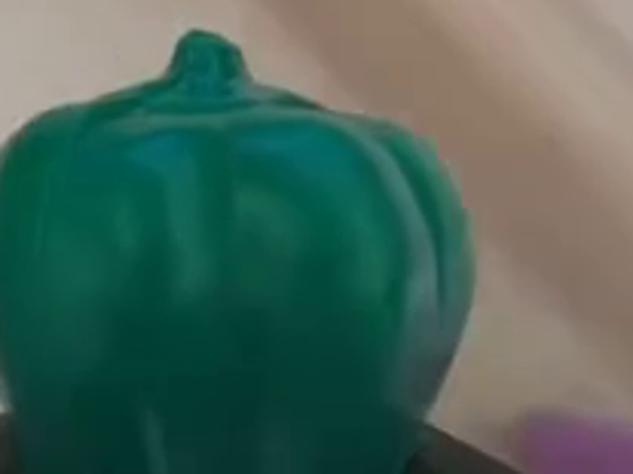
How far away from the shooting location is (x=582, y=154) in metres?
0.229

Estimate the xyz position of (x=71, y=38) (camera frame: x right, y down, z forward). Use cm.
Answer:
(-5.8, -4.7, 23.0)

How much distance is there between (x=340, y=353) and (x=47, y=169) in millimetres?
29

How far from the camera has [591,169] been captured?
9.00 inches

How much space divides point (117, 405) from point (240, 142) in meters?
0.024

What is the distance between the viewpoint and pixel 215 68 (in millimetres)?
90

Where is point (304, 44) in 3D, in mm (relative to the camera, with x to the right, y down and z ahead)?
(-4, -44, 231)

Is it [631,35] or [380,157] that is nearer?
[380,157]

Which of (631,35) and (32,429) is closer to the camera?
(32,429)

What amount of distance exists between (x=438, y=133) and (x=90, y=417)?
0.518 ft

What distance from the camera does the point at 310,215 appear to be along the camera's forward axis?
0.079 metres

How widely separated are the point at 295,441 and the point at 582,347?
0.150 m

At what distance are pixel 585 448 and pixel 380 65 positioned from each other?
0.092 meters

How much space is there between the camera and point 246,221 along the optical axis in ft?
0.256

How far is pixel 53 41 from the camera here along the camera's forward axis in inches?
9.05

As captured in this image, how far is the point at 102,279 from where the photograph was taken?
3.07 inches

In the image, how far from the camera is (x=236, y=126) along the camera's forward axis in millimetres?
81

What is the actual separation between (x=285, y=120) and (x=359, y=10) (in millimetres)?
155

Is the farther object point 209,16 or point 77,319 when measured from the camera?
point 209,16

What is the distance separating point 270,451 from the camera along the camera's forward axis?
8.4 cm

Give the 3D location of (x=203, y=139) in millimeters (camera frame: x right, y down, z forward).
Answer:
(-9, -8, 80)
